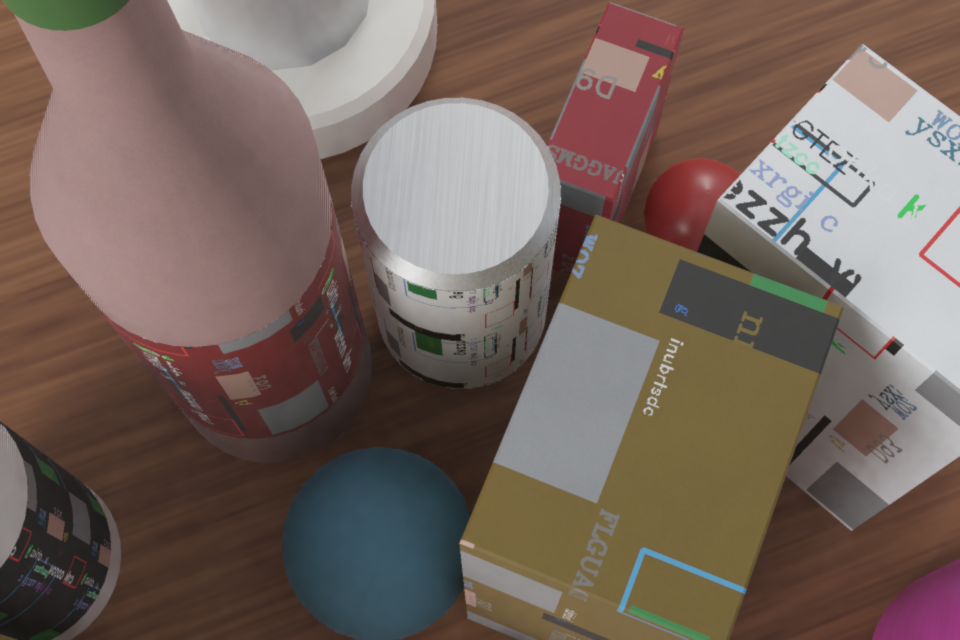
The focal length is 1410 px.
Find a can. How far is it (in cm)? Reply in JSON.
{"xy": [458, 238], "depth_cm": 43.4}
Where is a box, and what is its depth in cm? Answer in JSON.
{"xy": [872, 256], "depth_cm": 38.8}
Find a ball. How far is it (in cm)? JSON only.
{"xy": [376, 544], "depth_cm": 46.0}
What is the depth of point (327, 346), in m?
0.451
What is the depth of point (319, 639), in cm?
51.6
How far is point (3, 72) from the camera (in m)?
0.589
